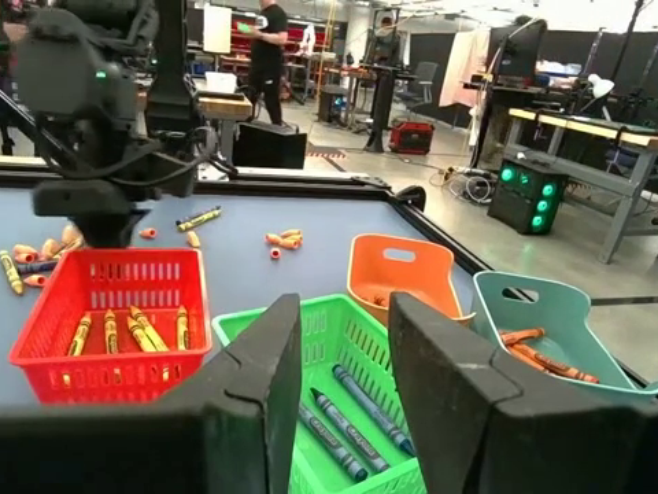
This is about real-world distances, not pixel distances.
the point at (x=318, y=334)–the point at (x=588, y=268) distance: 11 ft
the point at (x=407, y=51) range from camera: 17 ft
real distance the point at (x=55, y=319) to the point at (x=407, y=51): 18 ft
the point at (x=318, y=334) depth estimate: 1 ft
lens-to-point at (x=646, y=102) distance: 11 ft
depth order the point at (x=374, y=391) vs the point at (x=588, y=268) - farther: The point at (x=588, y=268)
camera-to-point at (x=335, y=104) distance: 17 ft
